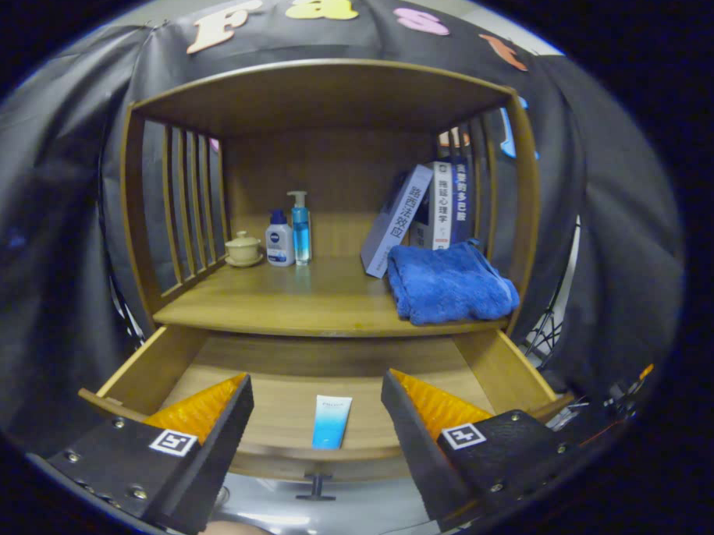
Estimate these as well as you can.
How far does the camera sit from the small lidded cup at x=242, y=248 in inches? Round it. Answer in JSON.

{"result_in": 20}

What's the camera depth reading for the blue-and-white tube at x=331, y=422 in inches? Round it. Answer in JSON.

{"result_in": 11}

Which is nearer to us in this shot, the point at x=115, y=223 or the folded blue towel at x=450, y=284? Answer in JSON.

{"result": "folded blue towel at x=450, y=284"}

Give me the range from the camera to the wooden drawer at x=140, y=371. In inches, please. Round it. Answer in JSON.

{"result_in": 8}

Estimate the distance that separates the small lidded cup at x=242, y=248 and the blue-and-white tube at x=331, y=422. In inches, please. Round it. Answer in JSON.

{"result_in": 17}

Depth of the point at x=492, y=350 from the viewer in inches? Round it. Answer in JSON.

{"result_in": 13}

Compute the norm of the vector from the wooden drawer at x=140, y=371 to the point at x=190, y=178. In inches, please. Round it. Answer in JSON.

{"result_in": 16}

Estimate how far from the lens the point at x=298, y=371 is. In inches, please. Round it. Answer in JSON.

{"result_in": 14}

